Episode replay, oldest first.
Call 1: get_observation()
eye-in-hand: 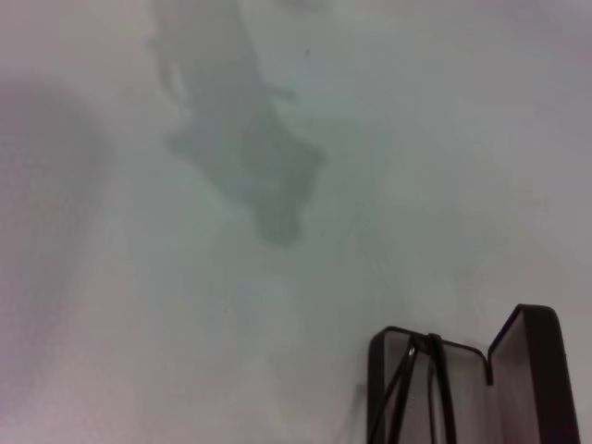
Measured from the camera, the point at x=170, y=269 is 10 inches away.
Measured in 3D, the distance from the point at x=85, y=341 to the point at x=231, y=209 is 4 inches.
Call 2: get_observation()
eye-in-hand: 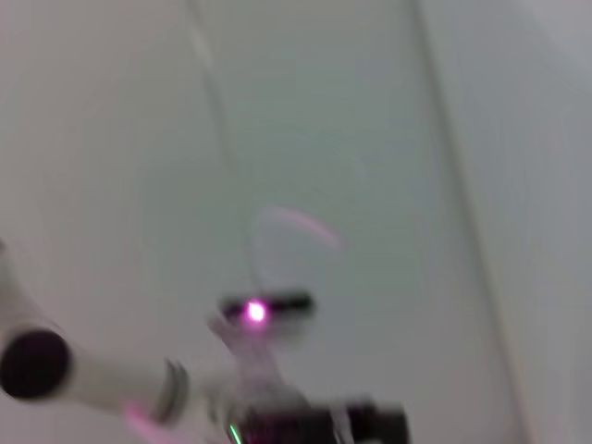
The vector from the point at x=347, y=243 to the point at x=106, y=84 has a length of 14 inches.
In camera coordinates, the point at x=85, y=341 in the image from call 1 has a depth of 9 inches.
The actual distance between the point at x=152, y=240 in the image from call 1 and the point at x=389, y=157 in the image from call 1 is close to 6 inches.
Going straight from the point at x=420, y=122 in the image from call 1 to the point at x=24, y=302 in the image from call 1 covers 11 inches.
